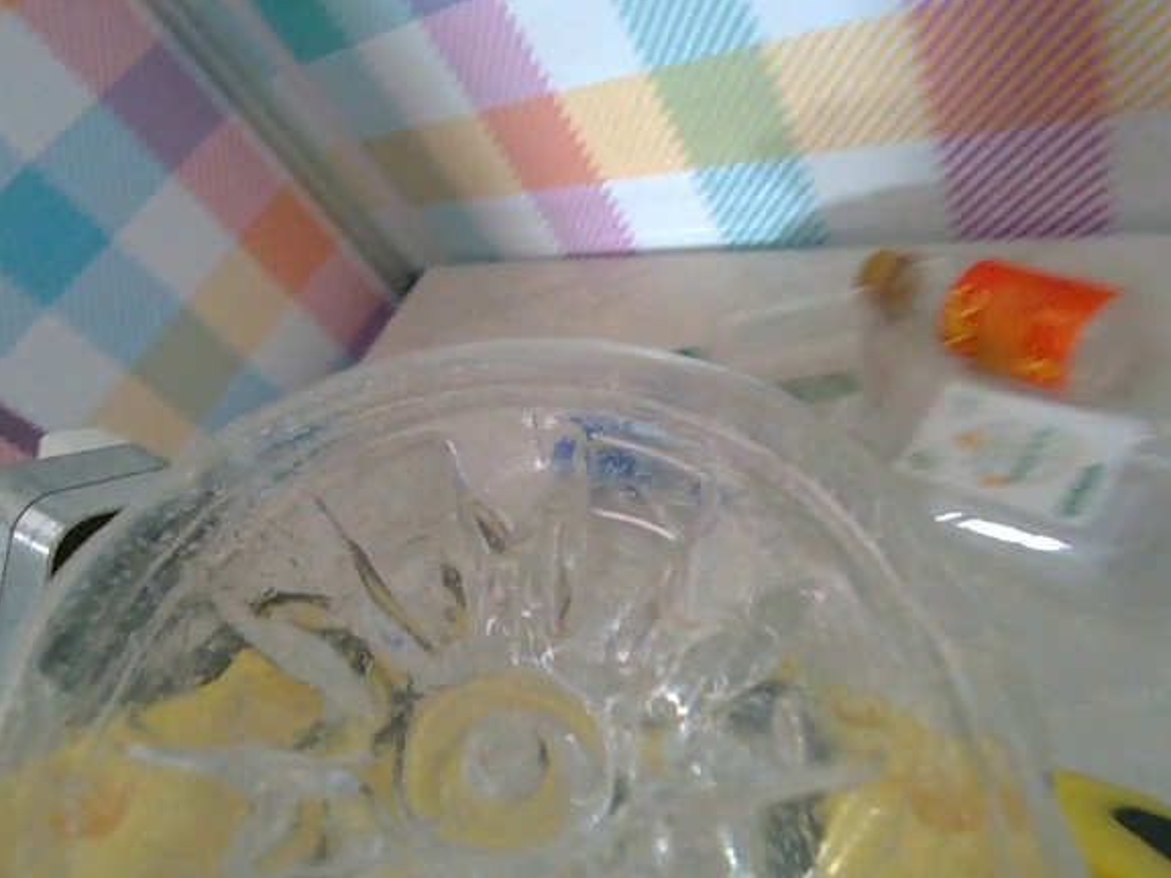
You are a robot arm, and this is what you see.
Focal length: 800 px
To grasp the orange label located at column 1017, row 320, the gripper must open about 7 centimeters.
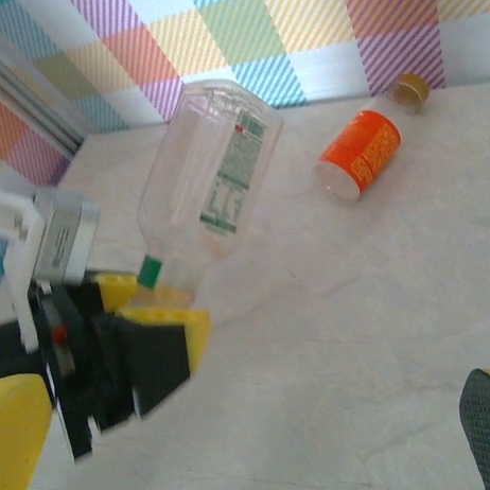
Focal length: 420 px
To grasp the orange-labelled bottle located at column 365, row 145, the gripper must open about 5 centimeters.
